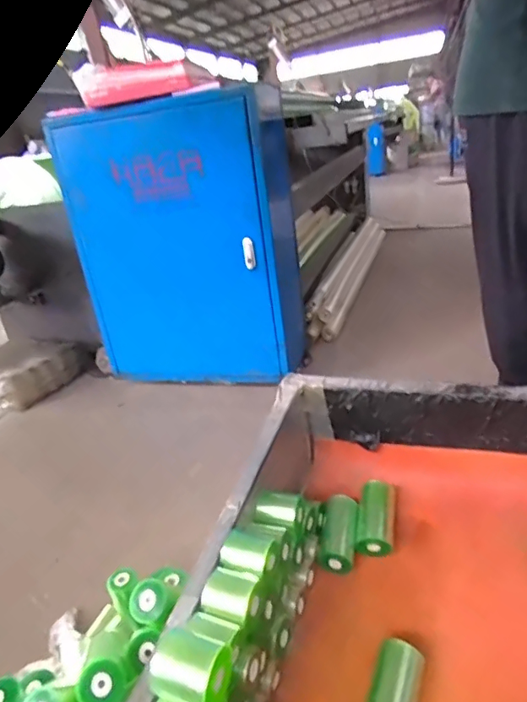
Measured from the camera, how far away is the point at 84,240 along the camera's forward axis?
151.8 centimetres

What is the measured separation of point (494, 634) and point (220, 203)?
115.0 cm

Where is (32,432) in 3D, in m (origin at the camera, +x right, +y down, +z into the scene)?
(-0.766, 0.270, 1.640)

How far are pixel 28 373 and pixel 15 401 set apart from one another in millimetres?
106

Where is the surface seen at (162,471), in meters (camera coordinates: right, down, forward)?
(-0.264, 0.315, 1.294)

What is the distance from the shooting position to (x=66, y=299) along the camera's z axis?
1950mm

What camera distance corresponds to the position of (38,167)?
1.91 m

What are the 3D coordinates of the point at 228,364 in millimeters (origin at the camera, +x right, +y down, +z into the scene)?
(-115, 46, 1626)

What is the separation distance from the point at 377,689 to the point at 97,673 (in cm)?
35.1

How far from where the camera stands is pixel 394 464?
0.96 metres

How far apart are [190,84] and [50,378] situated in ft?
3.68

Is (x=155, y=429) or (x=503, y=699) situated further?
(x=155, y=429)

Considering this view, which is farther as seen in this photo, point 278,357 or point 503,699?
point 278,357

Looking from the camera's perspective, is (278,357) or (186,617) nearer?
(186,617)

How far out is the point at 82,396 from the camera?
1772 mm

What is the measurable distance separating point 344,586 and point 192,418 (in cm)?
71.5

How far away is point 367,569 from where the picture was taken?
2.686ft

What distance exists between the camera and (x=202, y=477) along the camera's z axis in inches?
48.57

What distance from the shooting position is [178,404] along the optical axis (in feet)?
4.92

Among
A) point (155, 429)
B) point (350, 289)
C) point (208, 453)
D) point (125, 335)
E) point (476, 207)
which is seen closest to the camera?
point (476, 207)

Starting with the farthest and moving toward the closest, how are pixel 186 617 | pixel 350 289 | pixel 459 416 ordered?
pixel 350 289, pixel 459 416, pixel 186 617

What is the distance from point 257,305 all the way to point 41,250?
3.088ft

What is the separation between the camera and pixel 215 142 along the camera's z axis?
1.27 metres
